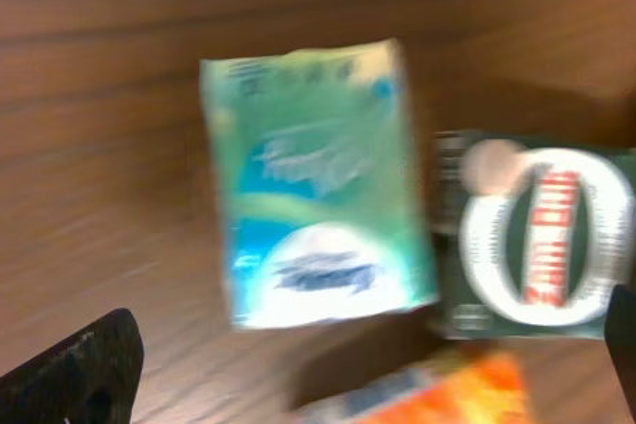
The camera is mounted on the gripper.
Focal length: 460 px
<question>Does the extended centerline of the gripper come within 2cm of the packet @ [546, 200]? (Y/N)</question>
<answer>N</answer>
